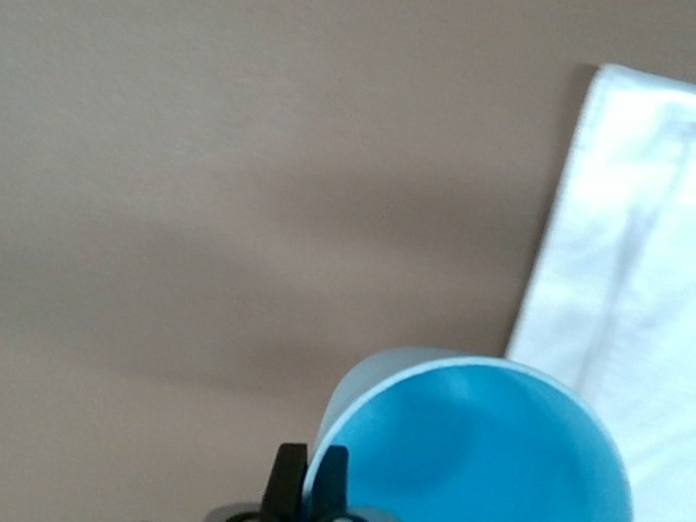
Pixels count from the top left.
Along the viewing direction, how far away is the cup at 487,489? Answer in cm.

Approx. 19.9 cm.

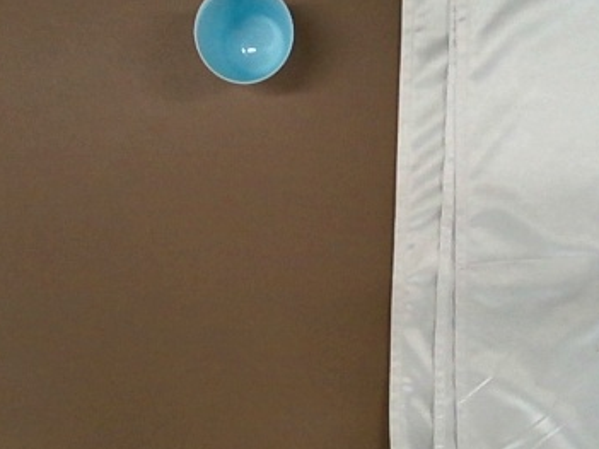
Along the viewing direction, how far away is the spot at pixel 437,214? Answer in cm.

Approx. 60.3 cm.

